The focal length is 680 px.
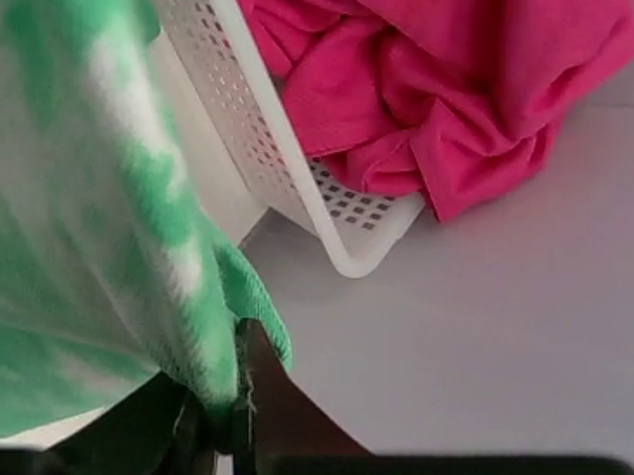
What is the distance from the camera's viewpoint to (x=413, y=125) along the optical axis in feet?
1.611

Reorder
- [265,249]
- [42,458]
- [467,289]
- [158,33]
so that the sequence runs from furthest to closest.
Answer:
1. [265,249]
2. [467,289]
3. [158,33]
4. [42,458]

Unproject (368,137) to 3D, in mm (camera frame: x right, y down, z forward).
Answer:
(37, -72, 497)

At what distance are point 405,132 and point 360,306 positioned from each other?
12.9 centimetres

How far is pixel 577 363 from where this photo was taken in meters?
0.420

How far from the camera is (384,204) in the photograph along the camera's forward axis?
50.5cm

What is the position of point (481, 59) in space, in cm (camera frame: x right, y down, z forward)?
(11.3, -12.3, 48.2)

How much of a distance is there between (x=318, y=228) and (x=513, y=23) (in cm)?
18.1

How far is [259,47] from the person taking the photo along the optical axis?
18.23 inches

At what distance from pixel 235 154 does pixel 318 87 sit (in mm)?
76

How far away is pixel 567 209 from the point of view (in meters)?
0.511

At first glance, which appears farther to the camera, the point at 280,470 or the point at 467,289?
the point at 467,289

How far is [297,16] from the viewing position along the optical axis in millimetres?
469

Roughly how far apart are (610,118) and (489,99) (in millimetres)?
142

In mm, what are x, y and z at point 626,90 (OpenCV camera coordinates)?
(245, -116, 561)

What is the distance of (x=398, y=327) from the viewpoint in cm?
47.5

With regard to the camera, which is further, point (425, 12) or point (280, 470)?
point (425, 12)

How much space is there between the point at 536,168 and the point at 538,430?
208 mm

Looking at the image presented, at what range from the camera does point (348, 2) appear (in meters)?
0.472

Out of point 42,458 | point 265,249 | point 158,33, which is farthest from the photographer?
point 265,249

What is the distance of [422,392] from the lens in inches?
17.09

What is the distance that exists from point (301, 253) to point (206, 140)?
0.130 metres

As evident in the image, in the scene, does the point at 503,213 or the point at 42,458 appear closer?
the point at 42,458
